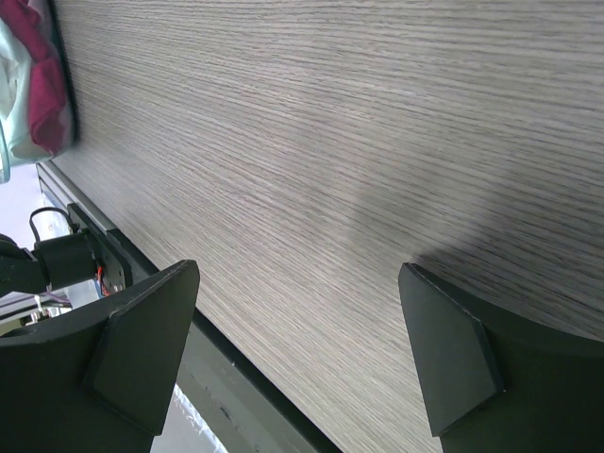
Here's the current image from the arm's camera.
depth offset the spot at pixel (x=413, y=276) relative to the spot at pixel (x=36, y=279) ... -26.9 cm
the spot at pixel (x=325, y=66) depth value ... 15.3 cm
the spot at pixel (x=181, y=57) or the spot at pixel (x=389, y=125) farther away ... the spot at pixel (x=181, y=57)
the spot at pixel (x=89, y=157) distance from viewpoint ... 42.5 cm
